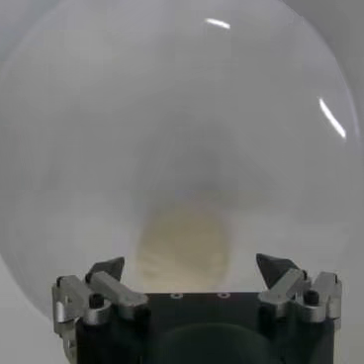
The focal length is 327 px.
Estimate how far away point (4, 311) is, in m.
0.265
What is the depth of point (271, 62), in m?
0.275
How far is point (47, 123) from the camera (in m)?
0.246
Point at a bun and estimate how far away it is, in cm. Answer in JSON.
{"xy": [184, 242], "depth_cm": 28.7}
